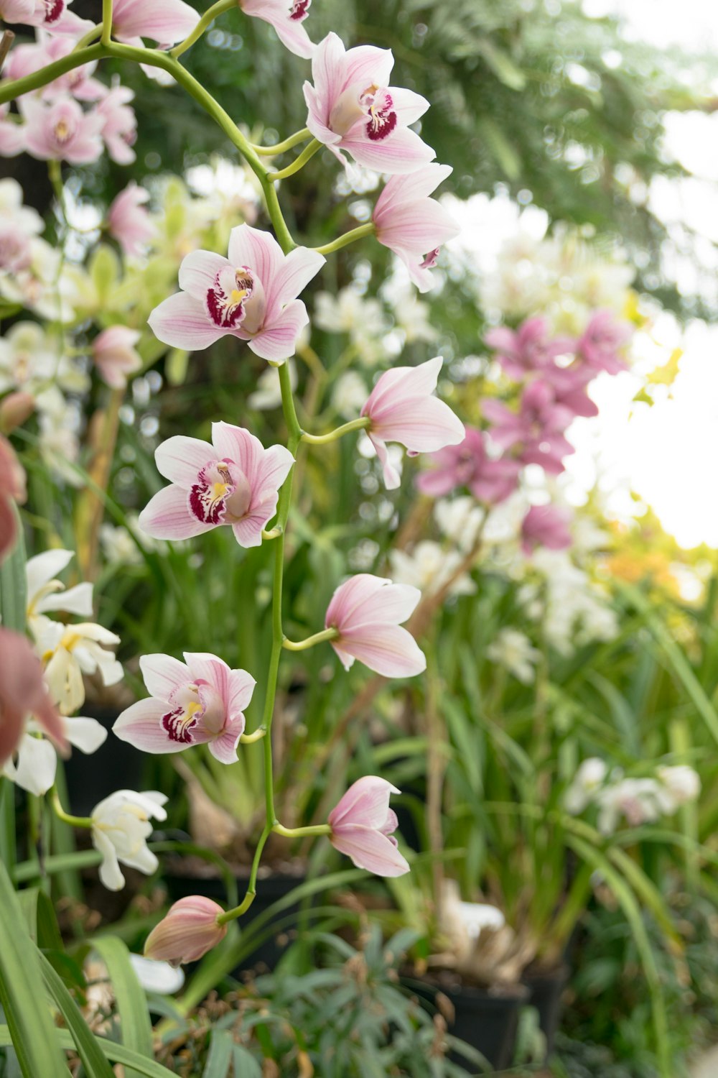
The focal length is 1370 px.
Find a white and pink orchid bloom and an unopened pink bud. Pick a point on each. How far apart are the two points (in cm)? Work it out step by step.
White and pink orchid bloom: at (240, 295), depth ≈ 64.0 cm
Unopened pink bud: at (187, 931), depth ≈ 66.7 cm
Difference across the image ≈ 30.6 cm
Depth difference = 66.7 - 64.0 = 2.7 cm
Straight-line distance = √(difference across the image² + depth difference²) = √(30.6² + 2.7²) = 30.7 cm
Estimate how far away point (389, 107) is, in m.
0.655
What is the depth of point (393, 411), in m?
0.704
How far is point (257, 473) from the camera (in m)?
0.652
